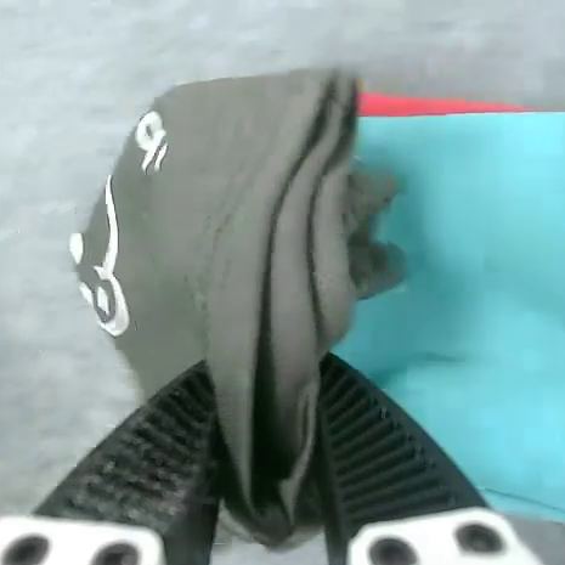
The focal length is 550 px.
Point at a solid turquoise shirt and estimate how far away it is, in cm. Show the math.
Location: (529, 304)
Edge pixels: (517, 113), (517, 512)
Apparent size = 512 − 113 = 399 px
True size ≈ 14.1 cm
Distance = focal length × true size ÷ apparent size = 550 × 14.1 ÷ 399 = 19.4 cm
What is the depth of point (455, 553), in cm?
7.4
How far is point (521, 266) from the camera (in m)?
0.202
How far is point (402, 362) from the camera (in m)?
0.212
